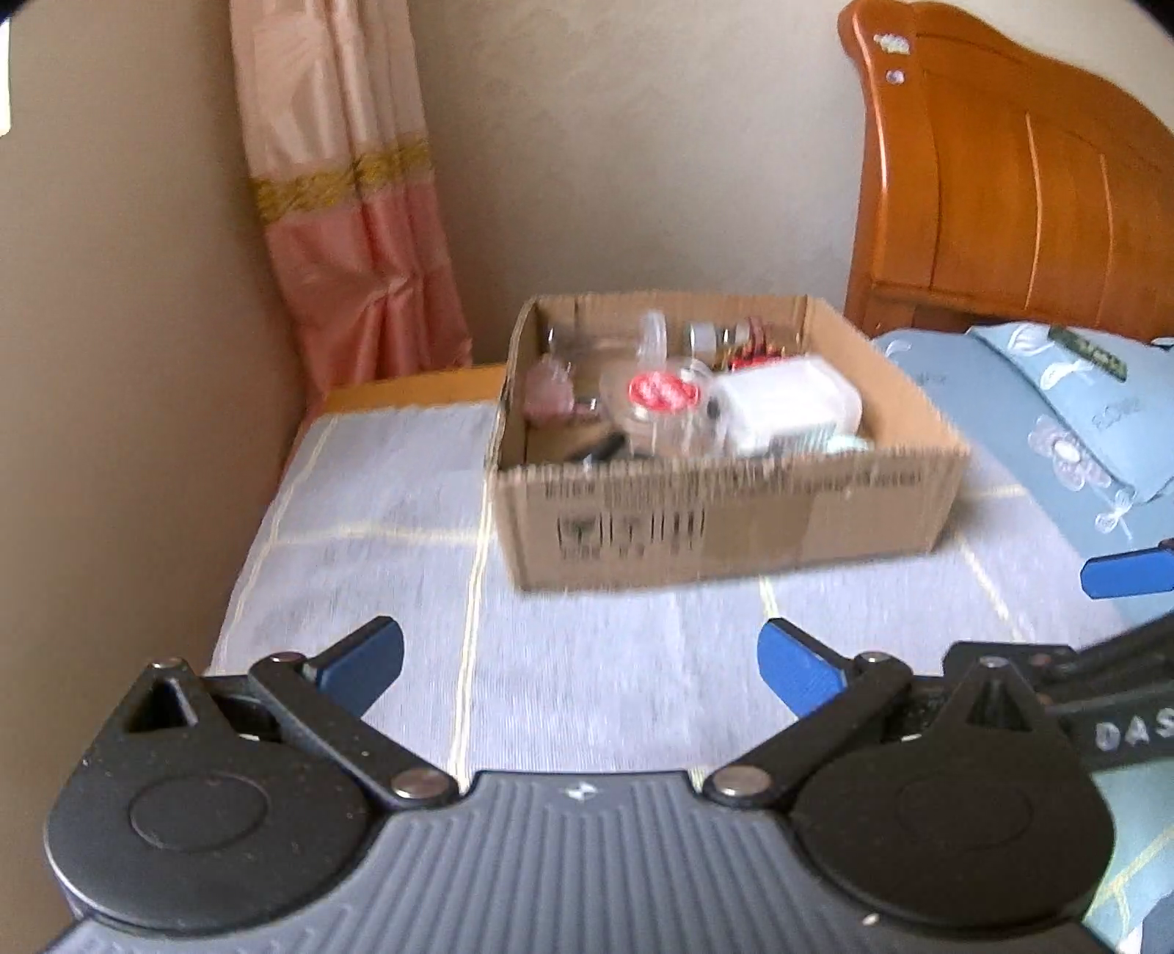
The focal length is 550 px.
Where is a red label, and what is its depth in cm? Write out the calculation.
Location: (662, 392)
Edge pixels: (628, 386), (699, 398)
Apparent size = √((699 − 628)² + (398 − 386)²) = 72 px
True size ≈ 4.3 cm
Depth = focal length × true size / apparent size = 550 × 4.3 / 72 = 32.8 cm
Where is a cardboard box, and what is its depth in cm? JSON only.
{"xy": [617, 525], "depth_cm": 25.1}
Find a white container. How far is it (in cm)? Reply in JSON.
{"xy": [789, 405], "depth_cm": 30.9}
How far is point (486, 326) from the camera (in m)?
0.996
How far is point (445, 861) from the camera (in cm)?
4.7
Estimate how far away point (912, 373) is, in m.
0.675
